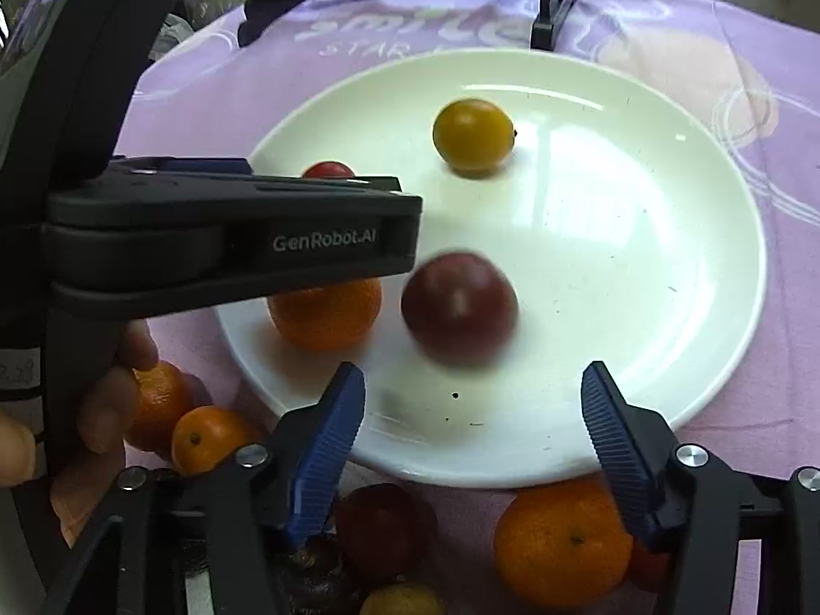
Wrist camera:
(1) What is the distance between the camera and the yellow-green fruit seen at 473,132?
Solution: 215 mm
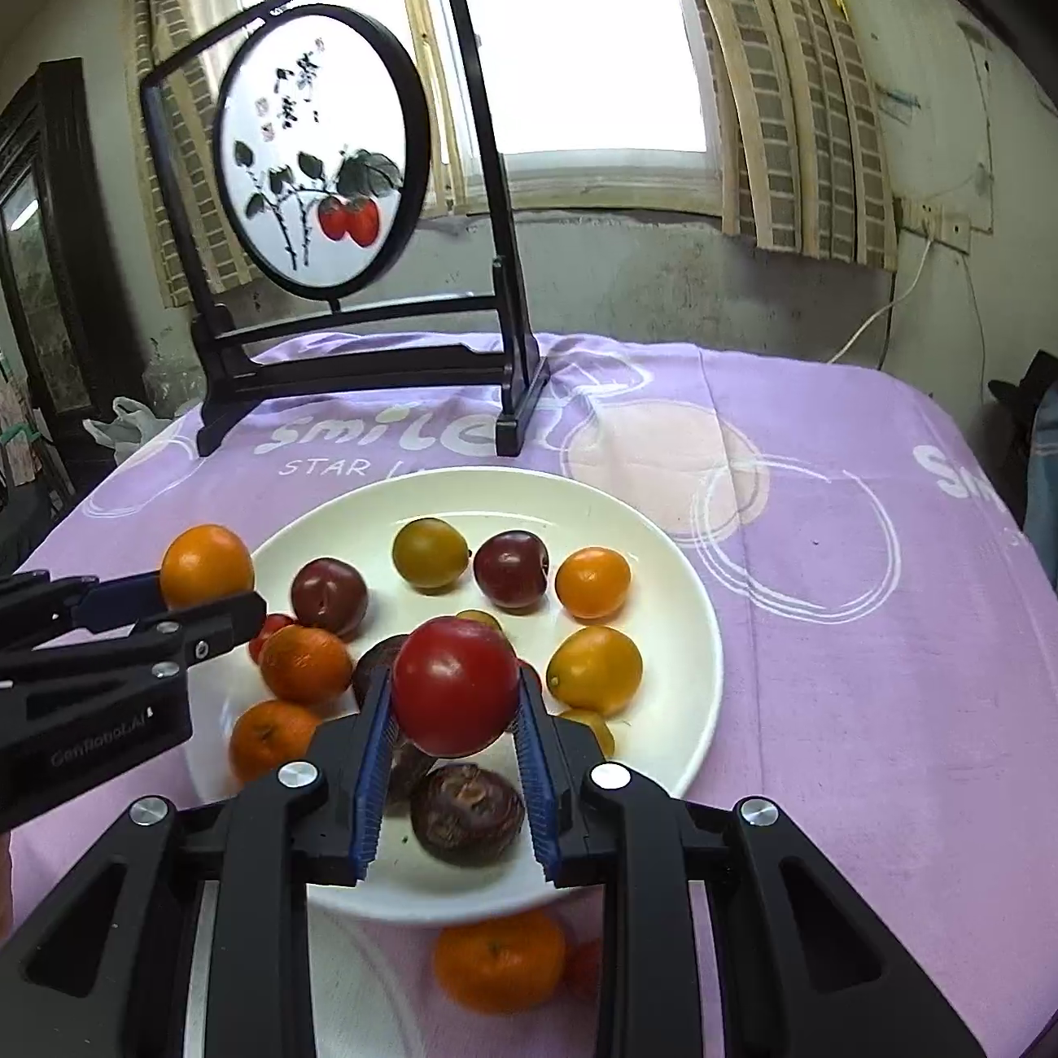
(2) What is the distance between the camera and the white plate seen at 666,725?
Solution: 185 mm
